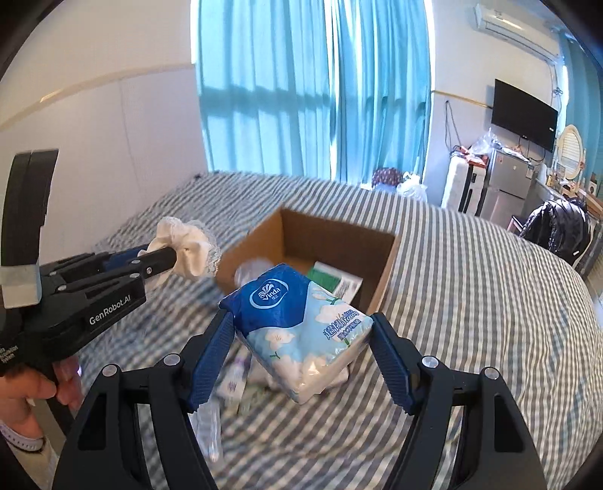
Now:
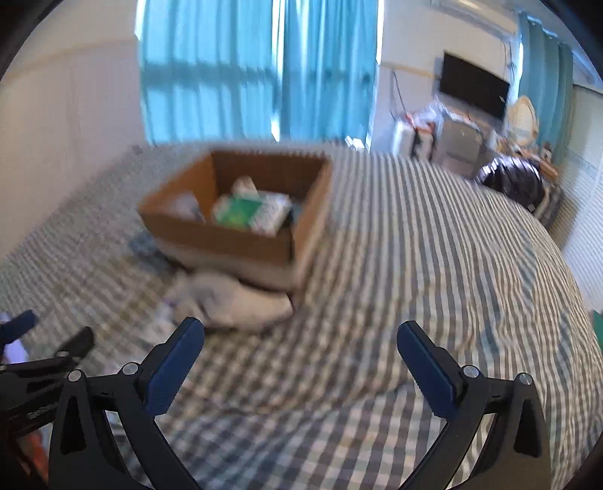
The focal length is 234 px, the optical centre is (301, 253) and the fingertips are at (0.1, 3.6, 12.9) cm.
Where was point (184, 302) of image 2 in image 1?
[255, 362]
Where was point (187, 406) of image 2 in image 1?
[251, 448]
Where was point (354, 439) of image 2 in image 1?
[378, 484]
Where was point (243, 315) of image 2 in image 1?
[308, 378]
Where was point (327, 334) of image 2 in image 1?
[373, 400]
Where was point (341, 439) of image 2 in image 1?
[369, 483]
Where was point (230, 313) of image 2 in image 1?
[298, 380]
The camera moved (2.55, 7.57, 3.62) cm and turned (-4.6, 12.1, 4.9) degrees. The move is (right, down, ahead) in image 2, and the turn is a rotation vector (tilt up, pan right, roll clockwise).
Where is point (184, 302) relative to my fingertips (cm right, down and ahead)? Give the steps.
Match in image 1: (255, 362)
Lens distortion: too large to triangulate
Estimated depth ≈ 22.4 cm
Right of the camera ≈ -12.6 cm
Down from the camera ≈ 5.3 cm
Offset = (right, down, depth) - fingertips = (-12.6, 5.3, 22.4) - (0.1, 3.6, 12.9) = (-12.7, 1.7, 9.5) cm
Between the fingers? no
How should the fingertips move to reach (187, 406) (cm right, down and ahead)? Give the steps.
Match in image 1: (251, 448)
Lens distortion: too large to triangulate
Estimated depth ≈ 17.5 cm
Right of the camera ≈ -11.4 cm
Down from the camera ≈ 15.3 cm
Offset = (right, down, depth) - fingertips = (-11.4, 15.3, 17.5) - (0.1, 3.6, 12.9) = (-11.5, 11.7, 4.6) cm
Between the fingers? no
